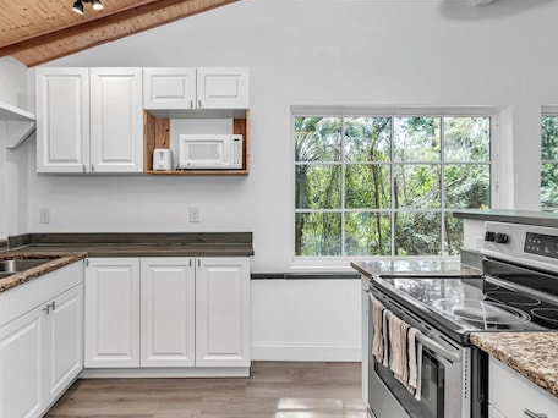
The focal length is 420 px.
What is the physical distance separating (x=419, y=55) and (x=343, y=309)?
6.76 ft

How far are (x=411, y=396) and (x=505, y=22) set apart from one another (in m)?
3.06

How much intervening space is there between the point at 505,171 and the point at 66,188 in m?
3.46

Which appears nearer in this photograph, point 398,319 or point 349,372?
point 398,319

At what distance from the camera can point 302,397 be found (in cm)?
264

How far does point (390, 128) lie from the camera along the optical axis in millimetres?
3425

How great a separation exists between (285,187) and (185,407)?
1667 mm

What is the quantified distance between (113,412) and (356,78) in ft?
9.26

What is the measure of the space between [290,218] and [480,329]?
2158mm

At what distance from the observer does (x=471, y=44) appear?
10.9 feet

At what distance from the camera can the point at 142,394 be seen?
261 cm

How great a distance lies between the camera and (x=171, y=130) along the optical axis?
10.4 feet

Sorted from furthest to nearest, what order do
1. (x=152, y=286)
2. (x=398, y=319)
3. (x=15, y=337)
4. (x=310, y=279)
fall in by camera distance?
1. (x=310, y=279)
2. (x=152, y=286)
3. (x=15, y=337)
4. (x=398, y=319)

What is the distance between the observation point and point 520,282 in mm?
1720

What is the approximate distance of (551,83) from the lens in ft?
11.1

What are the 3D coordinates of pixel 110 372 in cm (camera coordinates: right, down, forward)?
(-115, 111, 280)

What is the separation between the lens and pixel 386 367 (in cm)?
177

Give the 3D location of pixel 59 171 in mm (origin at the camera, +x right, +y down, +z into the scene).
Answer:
(-1560, -265, 2836)

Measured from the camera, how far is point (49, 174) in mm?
2975

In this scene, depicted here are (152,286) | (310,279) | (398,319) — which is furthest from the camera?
(310,279)

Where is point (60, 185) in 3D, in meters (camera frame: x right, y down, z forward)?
(-1.72, -0.19, 3.15)

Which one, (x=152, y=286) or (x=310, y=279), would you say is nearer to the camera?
(x=152, y=286)
